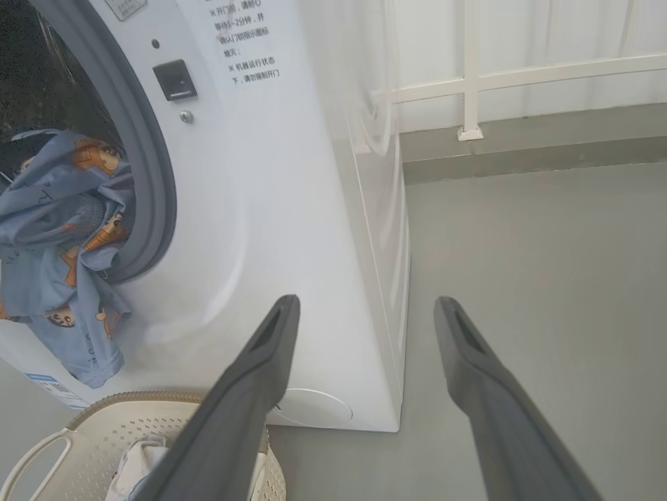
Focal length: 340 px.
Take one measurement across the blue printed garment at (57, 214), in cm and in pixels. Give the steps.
Real size: about 23.3 cm
Edges: (53, 355), (60, 130)
Size in the image = sqrt((60 - 53)^2 + (355 - 130)^2) = 225 px
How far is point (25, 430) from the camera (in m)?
0.605
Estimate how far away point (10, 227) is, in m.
0.280
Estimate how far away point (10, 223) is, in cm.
28.2
